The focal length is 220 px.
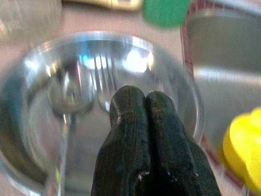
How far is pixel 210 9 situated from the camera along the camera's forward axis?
1.127 ft

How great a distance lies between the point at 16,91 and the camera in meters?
0.173

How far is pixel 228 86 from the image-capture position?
43.6 centimetres

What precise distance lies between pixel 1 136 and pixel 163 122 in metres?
0.121

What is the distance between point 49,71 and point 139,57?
85 mm

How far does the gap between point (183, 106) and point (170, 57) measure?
49 mm

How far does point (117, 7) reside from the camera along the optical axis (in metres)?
0.275

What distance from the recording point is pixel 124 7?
0.273 m

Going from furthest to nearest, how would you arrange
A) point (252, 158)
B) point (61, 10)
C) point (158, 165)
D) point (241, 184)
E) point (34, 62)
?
point (252, 158) > point (61, 10) > point (34, 62) > point (241, 184) > point (158, 165)

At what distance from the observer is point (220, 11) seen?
348 millimetres

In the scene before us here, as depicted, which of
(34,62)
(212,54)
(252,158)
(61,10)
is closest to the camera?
(34,62)

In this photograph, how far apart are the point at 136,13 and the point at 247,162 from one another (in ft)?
0.923

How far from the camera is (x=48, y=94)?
18.6cm

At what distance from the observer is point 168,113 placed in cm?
7.9

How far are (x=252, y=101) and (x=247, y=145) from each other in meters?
0.118

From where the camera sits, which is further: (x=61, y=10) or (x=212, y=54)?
(x=212, y=54)

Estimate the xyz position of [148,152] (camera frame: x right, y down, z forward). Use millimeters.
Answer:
(5, 16, 62)

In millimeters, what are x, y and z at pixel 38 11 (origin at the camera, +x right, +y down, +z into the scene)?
(-103, -96, 230)

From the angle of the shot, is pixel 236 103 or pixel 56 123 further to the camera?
pixel 236 103

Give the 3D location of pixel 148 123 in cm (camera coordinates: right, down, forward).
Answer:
(0.7, 0.9, 7.7)

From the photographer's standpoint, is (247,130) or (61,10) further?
(247,130)

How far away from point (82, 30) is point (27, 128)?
149mm

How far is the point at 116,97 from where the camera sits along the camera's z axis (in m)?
0.090
